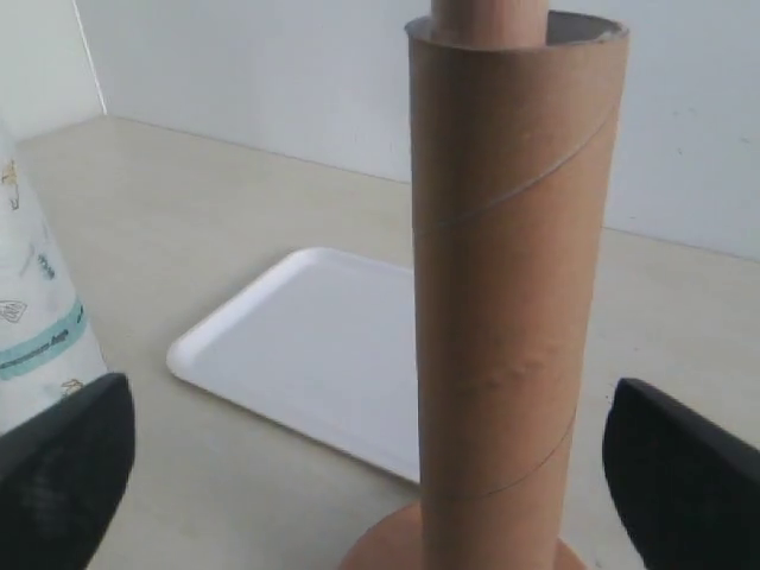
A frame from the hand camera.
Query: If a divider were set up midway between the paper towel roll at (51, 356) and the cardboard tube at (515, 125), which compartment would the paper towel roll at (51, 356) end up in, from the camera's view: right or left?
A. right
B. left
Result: B
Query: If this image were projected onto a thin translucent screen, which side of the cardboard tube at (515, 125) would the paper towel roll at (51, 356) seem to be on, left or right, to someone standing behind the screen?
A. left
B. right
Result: B
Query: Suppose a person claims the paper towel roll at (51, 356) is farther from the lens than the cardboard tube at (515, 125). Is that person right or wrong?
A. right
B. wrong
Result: A
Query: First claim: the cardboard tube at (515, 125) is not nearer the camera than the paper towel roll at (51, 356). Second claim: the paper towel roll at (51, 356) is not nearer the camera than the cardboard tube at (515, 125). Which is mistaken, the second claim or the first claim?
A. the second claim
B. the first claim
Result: B
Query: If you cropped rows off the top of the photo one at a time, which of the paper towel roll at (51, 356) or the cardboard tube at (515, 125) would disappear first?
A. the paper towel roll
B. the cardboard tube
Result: B
